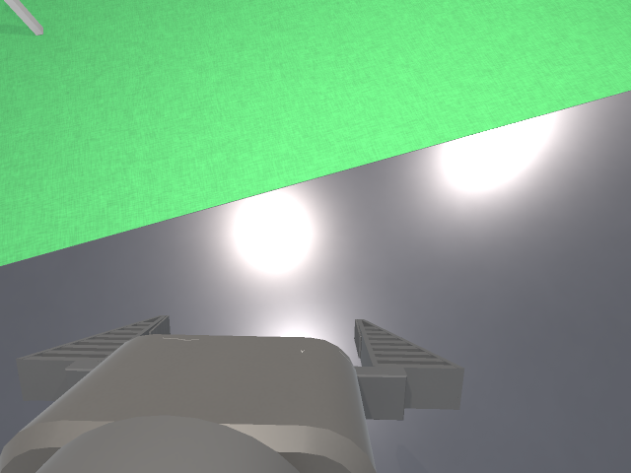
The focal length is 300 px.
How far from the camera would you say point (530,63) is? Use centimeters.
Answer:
142.7
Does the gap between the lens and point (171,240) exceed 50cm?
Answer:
no
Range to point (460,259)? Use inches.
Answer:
13.4
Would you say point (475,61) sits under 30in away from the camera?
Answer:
no
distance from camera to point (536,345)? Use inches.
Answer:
12.2
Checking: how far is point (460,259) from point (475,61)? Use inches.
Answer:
59.8
